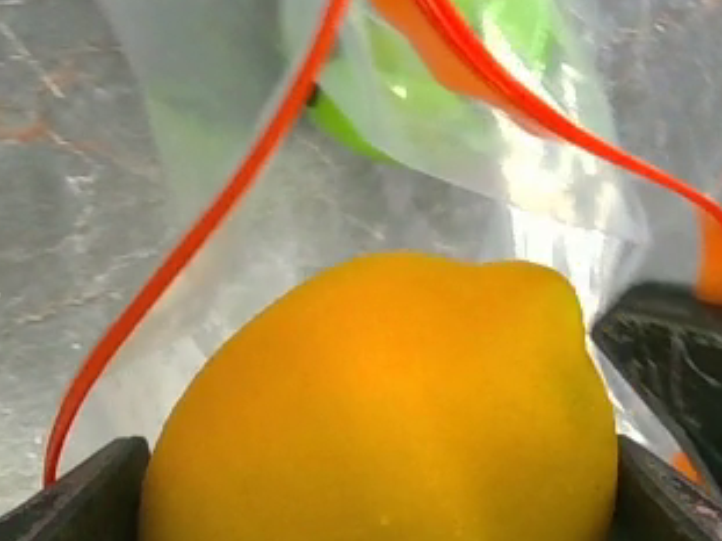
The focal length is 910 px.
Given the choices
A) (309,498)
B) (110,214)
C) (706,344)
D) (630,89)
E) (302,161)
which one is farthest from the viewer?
(630,89)

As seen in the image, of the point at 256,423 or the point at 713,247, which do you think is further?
the point at 713,247

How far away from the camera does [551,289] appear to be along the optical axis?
13.1 cm

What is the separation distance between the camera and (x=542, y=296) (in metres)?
0.129

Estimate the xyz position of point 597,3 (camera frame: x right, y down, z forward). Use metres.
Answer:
(0.104, -0.117, 0.403)

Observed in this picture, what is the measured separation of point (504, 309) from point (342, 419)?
0.029 m

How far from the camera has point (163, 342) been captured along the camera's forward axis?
285 millimetres

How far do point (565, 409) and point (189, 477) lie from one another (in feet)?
0.165

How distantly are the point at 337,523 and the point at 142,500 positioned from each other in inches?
1.29

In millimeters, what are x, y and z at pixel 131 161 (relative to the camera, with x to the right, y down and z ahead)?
(-67, -32, 270)

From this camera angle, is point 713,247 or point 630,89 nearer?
point 713,247

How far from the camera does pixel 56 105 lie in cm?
25.4

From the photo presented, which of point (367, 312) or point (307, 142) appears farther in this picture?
point (307, 142)

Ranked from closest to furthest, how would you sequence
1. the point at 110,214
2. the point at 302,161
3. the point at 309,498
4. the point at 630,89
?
the point at 309,498 < the point at 110,214 < the point at 302,161 < the point at 630,89

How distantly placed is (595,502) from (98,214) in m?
0.186

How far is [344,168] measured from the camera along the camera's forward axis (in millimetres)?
324

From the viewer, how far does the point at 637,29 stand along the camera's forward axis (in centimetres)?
42.6

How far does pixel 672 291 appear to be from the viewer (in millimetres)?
173

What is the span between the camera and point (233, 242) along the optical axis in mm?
297

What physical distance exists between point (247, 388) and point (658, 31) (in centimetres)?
38.0

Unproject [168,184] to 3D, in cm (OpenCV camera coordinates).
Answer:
(-5.8, -2.6, 27.9)

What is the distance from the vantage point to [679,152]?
18.40 inches

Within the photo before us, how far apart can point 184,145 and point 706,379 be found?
0.575ft
